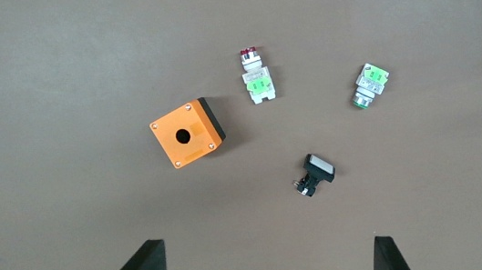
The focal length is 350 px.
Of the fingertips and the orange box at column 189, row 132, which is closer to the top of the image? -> the orange box at column 189, row 132
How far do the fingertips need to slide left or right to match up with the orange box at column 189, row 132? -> left by 14 cm
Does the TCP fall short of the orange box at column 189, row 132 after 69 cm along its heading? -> no
